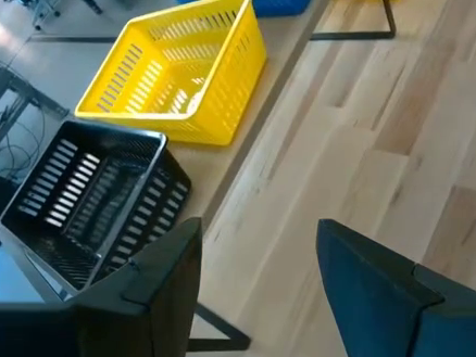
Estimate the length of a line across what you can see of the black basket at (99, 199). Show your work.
Real size ≈ 12.6 cm
Edges: (51, 274), (147, 131)
Size in the image = √((147 - 51)² + (274 - 131)²) = 172 px
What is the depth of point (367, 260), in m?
0.076
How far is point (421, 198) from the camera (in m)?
0.327
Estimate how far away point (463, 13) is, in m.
0.396
